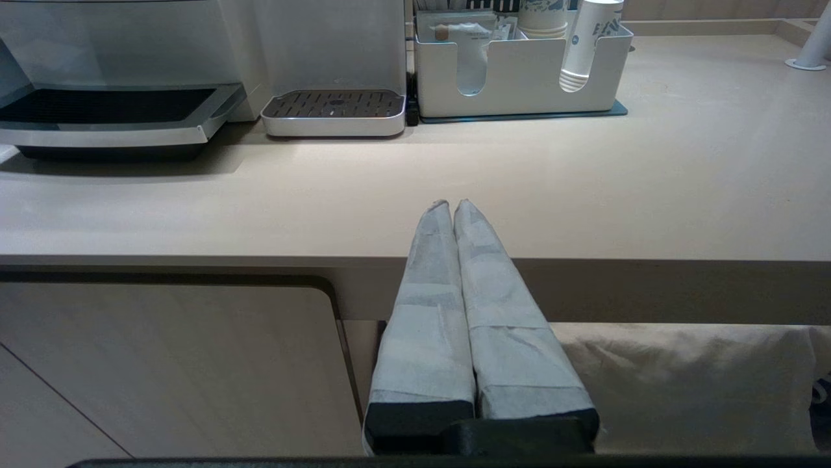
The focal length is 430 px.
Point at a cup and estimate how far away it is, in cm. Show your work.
Location: (543, 23)
Edge pixels: (518, 19), (566, 19)
Span in the image = 566 - 518 = 48 px
True span ≈ 6.6 cm
Depth = focal length × true span / span in the image = 430 × 6.6 / 48 = 59.1 cm
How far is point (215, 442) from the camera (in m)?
0.65
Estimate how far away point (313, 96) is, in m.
0.59
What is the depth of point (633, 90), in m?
0.66
